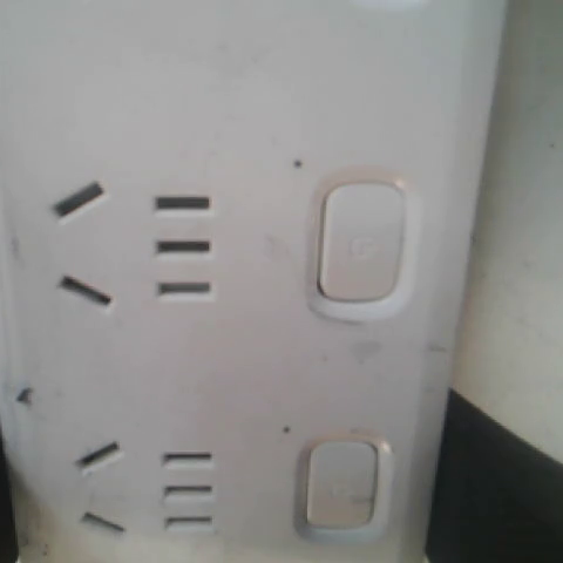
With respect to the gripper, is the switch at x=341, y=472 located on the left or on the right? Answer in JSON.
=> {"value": "right"}
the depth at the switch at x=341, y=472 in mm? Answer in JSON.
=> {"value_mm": 73}
